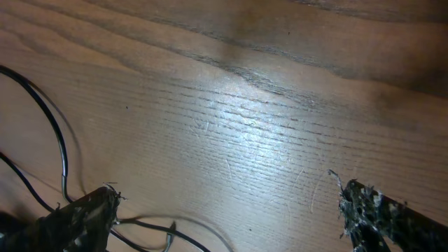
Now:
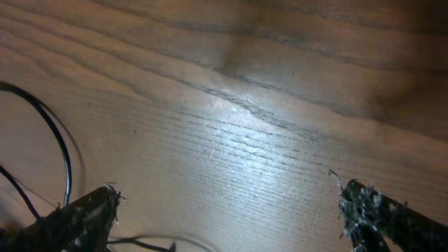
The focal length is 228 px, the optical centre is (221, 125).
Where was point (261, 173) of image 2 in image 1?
[258, 146]
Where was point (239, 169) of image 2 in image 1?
[235, 143]
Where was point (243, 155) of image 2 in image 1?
[239, 127]
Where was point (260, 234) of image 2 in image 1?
[258, 210]
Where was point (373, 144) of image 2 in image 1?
[376, 109]
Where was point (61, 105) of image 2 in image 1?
[50, 83]
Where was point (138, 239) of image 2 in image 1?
[139, 219]
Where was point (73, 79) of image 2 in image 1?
[59, 54]
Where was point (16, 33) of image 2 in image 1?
out of view
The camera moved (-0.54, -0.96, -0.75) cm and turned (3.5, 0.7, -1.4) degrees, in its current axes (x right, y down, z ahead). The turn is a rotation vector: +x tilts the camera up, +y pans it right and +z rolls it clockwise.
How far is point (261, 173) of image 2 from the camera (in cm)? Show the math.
Match in image 1: (258, 146)
Lens distortion: small
With the camera's turn undone = (258, 146) rotated by (-3.5, -0.7, 1.4) degrees = (255, 161)
Shift in y = 161 - 173 = -12 px
Pixels from centre = 161 - 125 = 36 px
Depth = (focal length * move down - pixels from centre * move ahead) / shift = (228 * (-0.96) - 36 * (-0.75)) / (-12) = (-218.88 - (-27)) / (-12) = -191.88 / (-12) = 16.0 cm
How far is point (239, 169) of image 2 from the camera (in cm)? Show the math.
Match in image 1: (235, 143)
Lens distortion: small
With the camera's turn undone = (235, 143) rotated by (-3.5, -0.7, 1.4) degrees = (232, 157)
Shift in y = 157 - 169 = -12 px
Pixels from centre = 157 - 125 = 32 px
Depth = (focal length * move down - pixels from centre * move ahead) / shift = (228 * (-0.96) - 32 * (-0.75)) / (-12) = (-218.88 - (-24)) / (-12) = -194.88 / (-12) = 16.2 cm
